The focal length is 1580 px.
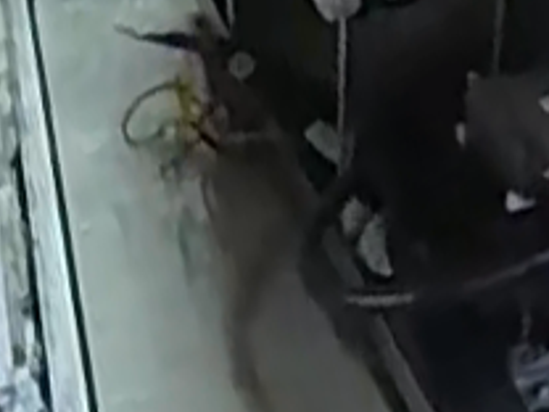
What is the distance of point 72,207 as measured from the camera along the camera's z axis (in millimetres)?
835

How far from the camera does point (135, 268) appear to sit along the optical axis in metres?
0.802

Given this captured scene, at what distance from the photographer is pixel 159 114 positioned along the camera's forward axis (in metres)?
0.850

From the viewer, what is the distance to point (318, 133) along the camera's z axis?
79.1 centimetres

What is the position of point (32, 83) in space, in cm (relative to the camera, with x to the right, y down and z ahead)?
(-15.4, -7.9, 100.9)

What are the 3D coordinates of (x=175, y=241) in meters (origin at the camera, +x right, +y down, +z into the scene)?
(-0.051, 0.018, 0.828)

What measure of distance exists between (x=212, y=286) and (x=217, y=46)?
0.591 feet

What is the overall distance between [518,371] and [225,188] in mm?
212

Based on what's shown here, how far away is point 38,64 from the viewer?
102.8cm

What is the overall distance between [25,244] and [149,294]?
74 millimetres

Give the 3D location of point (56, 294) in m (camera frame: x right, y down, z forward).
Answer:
(-0.107, 0.044, 0.779)

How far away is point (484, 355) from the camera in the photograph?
27.37 inches

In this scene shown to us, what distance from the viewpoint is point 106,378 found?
2.309 ft

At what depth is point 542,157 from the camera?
2.222ft

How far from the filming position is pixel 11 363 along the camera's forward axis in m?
0.701
